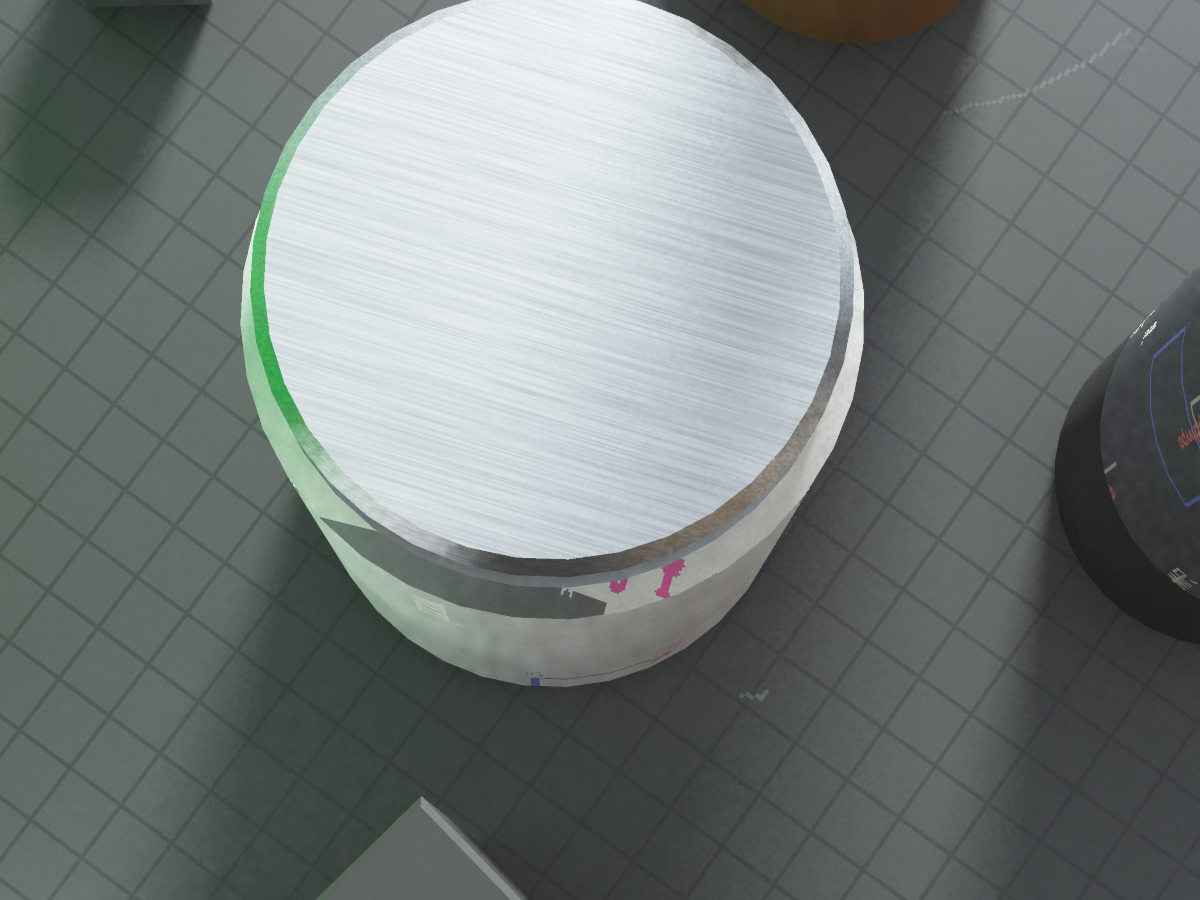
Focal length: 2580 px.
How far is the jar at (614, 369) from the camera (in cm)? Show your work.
Real size ≈ 8.2 cm
Edges: (277, 165), (808, 487)
Size in pixels = √((808 - 277)² + (487 - 165)²) = 621 px
Depth = focal length · real size / size in pixels = 2580 · 8.2 / 621 = 34.1 cm
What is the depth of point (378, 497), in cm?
32.5
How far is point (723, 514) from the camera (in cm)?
32.7
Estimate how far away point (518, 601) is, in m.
0.342
